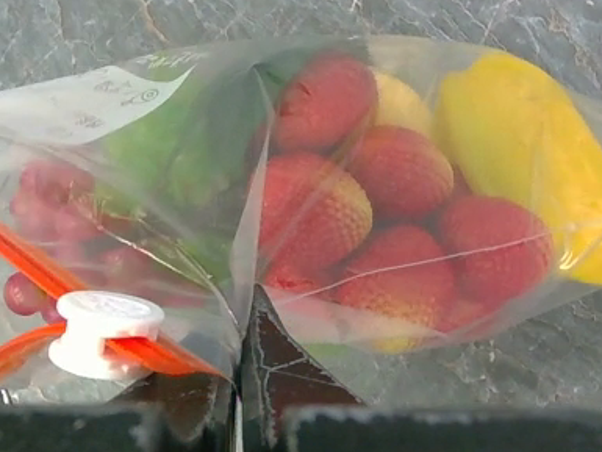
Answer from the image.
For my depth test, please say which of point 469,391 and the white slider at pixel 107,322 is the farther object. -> point 469,391
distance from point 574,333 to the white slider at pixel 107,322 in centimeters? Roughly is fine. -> 29
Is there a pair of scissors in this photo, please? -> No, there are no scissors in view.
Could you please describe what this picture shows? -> A clear plastic bag with an orange closure strip and a white slider holds red, green and yellow fruit-like items on a grey, marbled surface, with dark gripper jaws at the bottom edge.
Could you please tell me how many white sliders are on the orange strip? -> There is one white slider on the orange strip.
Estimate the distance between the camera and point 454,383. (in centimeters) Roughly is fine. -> 32
